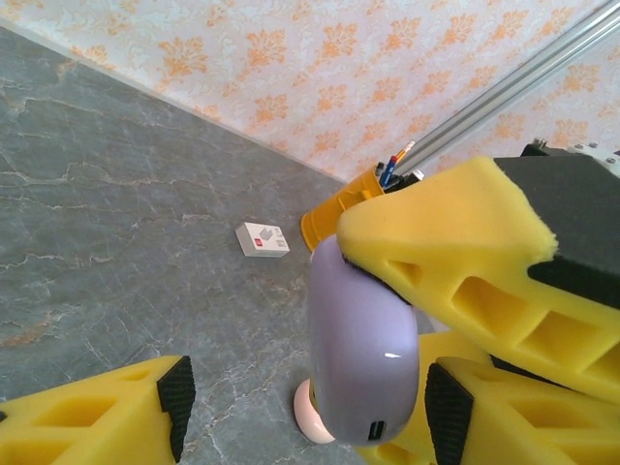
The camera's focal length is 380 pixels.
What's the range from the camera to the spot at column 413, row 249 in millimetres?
Approximately 68 mm.
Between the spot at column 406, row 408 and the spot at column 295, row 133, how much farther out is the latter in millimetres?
Approximately 512 mm.
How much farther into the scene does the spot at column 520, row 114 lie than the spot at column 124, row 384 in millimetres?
Approximately 592 mm.
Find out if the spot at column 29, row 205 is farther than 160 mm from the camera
Yes.
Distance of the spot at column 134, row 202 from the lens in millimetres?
Approximately 294 mm.
